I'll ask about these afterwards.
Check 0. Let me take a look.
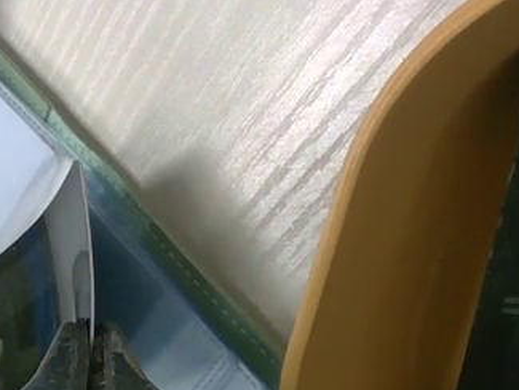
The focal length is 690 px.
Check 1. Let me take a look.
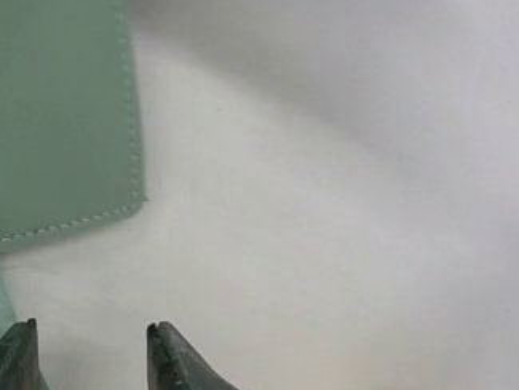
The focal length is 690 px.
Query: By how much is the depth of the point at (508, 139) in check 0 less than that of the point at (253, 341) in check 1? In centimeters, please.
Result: 8.7
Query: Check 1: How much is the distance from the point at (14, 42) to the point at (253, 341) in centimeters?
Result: 11.5
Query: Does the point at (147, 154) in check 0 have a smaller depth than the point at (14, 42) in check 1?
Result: Nope
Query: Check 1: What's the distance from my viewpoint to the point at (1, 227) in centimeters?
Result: 14.6
